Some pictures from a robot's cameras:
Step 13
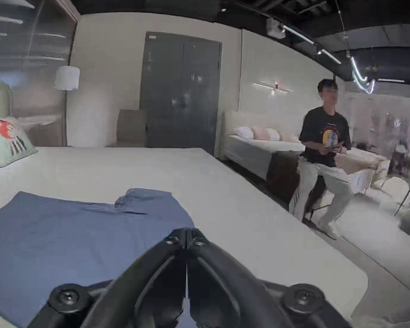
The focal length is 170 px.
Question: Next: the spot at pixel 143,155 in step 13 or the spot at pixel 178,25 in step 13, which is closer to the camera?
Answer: The spot at pixel 143,155 in step 13.

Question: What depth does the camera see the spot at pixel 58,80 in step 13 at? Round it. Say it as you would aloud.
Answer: One hundred forty-one centimetres.

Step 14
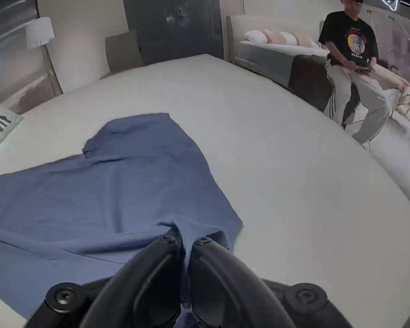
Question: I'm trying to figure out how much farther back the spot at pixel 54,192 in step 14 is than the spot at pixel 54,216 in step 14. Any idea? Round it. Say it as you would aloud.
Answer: Three centimetres.

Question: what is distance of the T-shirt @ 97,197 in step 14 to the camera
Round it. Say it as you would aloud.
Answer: Twenty-two centimetres.

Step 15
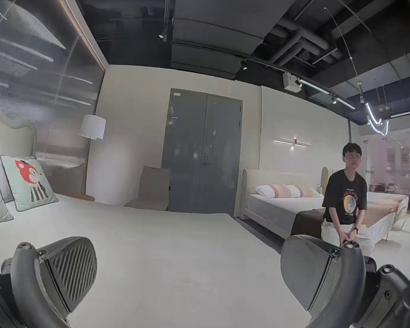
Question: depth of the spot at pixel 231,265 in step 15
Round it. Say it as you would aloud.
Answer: Sixty-two centimetres.

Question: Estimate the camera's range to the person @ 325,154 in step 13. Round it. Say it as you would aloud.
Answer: One hundred twenty-three centimetres.

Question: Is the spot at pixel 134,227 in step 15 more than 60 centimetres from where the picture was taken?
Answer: Yes.

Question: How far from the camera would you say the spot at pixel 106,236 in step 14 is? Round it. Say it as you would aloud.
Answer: Seventeen centimetres.

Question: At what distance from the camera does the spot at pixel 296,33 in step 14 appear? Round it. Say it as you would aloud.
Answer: Two hundred twelve centimetres.

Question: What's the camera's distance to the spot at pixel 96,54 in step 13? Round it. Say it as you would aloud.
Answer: Two hundred eight centimetres.

